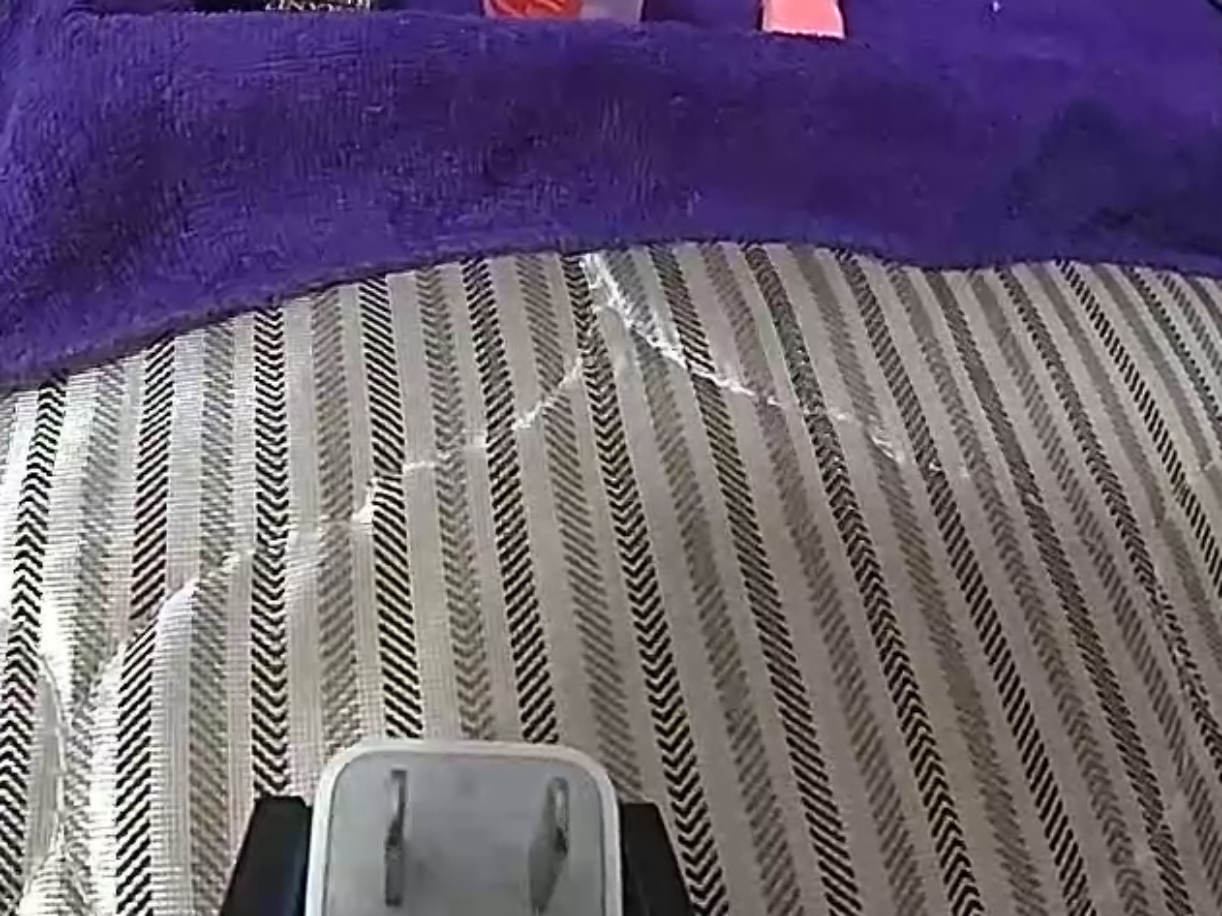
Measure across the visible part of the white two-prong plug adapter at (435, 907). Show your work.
True span ≈ 2.7 cm
Edges: (303, 907), (624, 907)
Apparent span = 624 - 303 = 321 px
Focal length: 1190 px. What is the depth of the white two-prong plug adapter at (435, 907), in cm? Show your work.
Distance from the camera = focal length × true span / apparent span = 1190 × 2.7 / 321 = 10.0 cm
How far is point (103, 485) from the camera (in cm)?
15.4
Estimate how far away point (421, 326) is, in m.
0.172
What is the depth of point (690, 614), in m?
0.148
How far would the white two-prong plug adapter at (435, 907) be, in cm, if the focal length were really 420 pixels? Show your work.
Distance from the camera = focal length × true span / apparent span = 420 × 2.7 / 321 = 3.5 cm
